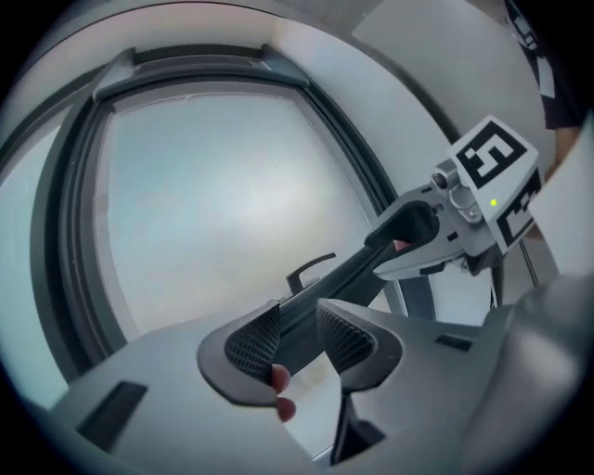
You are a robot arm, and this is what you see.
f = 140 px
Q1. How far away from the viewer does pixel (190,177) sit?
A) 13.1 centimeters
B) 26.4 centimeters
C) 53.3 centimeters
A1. B)

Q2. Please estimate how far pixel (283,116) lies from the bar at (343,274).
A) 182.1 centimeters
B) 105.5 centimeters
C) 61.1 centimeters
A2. C)

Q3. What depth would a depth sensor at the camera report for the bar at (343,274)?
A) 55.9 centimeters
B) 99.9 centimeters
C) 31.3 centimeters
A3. C)

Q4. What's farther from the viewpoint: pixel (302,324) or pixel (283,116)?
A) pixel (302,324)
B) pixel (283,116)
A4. B)

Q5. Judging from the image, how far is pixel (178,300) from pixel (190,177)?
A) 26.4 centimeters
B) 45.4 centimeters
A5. A)

